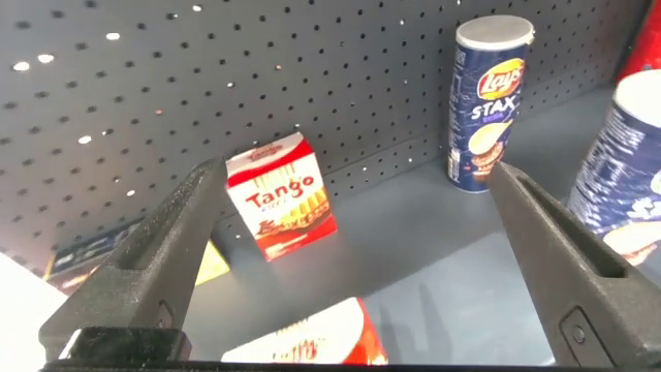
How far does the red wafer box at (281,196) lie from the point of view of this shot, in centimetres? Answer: Approximately 38.7 cm
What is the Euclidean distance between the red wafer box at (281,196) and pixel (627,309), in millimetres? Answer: Approximately 343 mm
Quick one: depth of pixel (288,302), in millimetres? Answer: Approximately 398 mm
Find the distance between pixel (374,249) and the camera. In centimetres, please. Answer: Approximately 42.9 cm
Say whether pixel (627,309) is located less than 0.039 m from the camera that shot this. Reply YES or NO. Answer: NO
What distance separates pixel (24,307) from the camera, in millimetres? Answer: Approximately 404 mm
